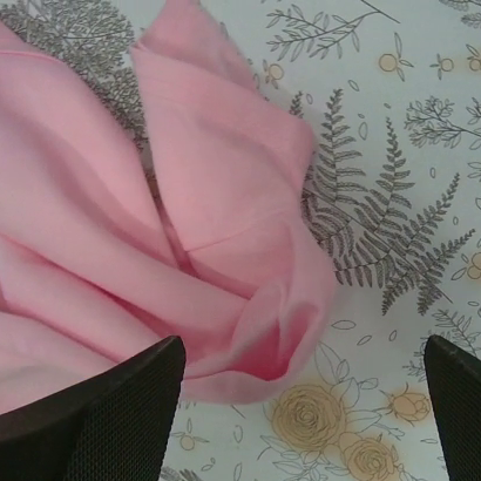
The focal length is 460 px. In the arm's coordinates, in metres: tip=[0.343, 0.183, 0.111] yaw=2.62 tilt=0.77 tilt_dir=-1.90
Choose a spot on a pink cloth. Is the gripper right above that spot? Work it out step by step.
Pink cloth: pixel (61, 272)
Where the gripper would land: (317, 329)
Gap right in the image ≈ -0.116 m
Gap up in the image ≈ 0.019 m
Image right, in the arm's axes = (cos(yaw), sin(yaw)) = (cos(2.62), sin(2.62)) = (-0.867, 0.498)
Image up, in the arm's axes = (-sin(yaw), cos(yaw)) = (-0.498, -0.867)
Move = gap right · image right + gap up · image up = -0.116 · (-0.867, 0.498) + 0.019 · (-0.498, -0.867) = (0.091, -0.074) m
Target = tip + move = (0.343, 0.183) + (0.091, -0.074) = (0.434, 0.109) m
Length of the move = √(0.091² + (-0.074)²) = 0.117 m
Lined up (within 0.02 m)? 0.117 ≥ 0.02, so no
